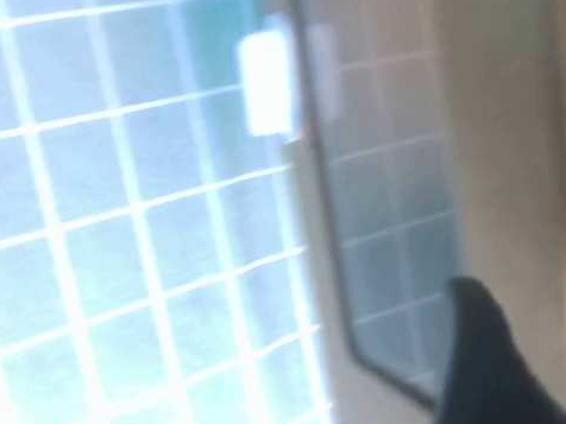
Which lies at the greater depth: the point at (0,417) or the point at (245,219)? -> point at (245,219)
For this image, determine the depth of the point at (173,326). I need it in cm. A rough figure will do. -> 38
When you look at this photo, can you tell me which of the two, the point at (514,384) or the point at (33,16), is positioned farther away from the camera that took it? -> point at (33,16)
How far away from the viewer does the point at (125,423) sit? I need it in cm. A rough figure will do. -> 37
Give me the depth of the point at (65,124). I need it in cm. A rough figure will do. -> 35
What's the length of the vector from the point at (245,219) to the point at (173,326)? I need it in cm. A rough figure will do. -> 7
